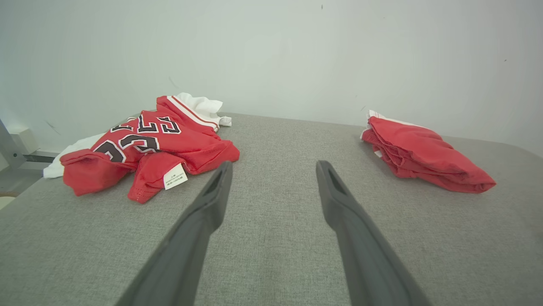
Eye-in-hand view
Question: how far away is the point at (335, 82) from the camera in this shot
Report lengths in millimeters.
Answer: 600 mm

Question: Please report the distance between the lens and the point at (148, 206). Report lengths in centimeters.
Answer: 23.4 cm

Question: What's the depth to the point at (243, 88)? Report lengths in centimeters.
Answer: 61.1 cm

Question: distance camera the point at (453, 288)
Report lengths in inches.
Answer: 7.6 in

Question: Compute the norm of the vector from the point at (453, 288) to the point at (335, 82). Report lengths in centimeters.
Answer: 54.2 cm

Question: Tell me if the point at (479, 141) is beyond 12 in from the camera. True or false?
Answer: true

